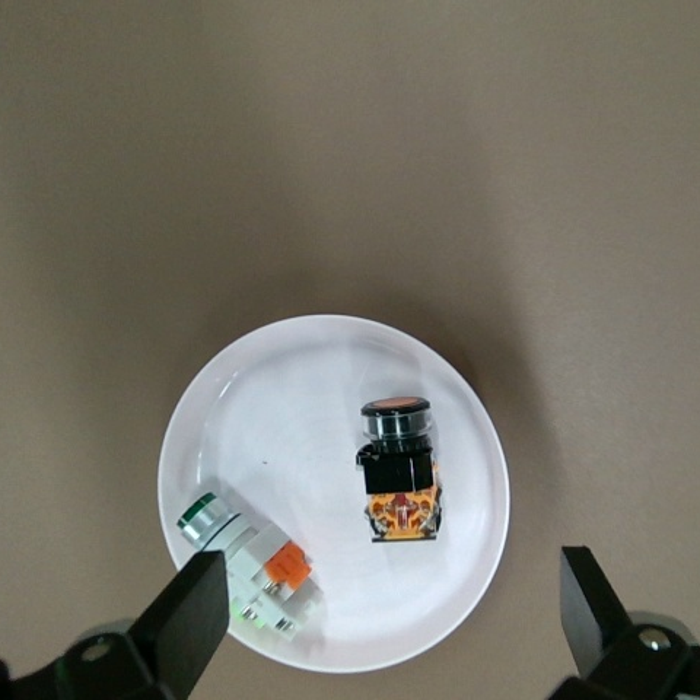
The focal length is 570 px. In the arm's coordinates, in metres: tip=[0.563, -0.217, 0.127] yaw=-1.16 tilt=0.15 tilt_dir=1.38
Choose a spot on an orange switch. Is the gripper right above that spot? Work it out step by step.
Orange switch: at (400, 470)
Spot straight below the gripper: (435, 466)
Error right in the image ≈ -0.017 m
Error up in the image ≈ 0.000 m
Image right, in the arm's axes = (cos(yaw), sin(yaw)) = (cos(-1.16), sin(-1.16)) = (0.399, -0.917)
Image up, in the arm's axes = (-sin(yaw), cos(yaw)) = (0.917, 0.399)
Move = error right × image right + error up × image up = -0.017 × (0.399, -0.917) + 0.000 × (0.917, 0.399) = (-0.007, 0.016) m
New position = tip + move = (0.563, -0.217) + (-0.007, 0.016) = (0.556, -0.201) m
Length of the move = √((-0.007)² + 0.016²) = 0.017 m
Lined up (within 0.02 m)? 0.017 < 0.02, so yes
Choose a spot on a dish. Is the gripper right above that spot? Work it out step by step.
Dish: at (216, 410)
Spot straight below the gripper: (435, 466)
Error right in the image ≈ -0.121 m
Error up in the image ≈ 0.024 m
Image right, in the arm's axes = (cos(yaw), sin(yaw)) = (cos(-1.16), sin(-1.16)) = (0.399, -0.917)
Image up, in the arm's axes = (-sin(yaw), cos(yaw)) = (0.917, 0.399)
Move = error right × image right + error up × image up = -0.121 × (0.399, -0.917) + 0.024 × (0.917, 0.399) = (-0.026, 0.121) m
New position = tip + move = (0.563, -0.217) + (-0.026, 0.121) = (0.537, -0.096) m
Length of the move = √((-0.026)² + 0.121²) = 0.124 m
Lined up (within 0.02 m)? 0.124 ≥ 0.02, so no
